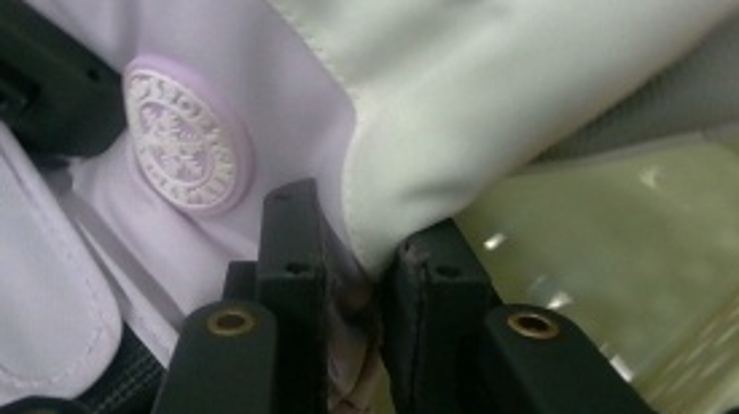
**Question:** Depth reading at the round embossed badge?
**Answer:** 3.7 inches.

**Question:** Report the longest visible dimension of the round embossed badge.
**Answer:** 1.0 inches.

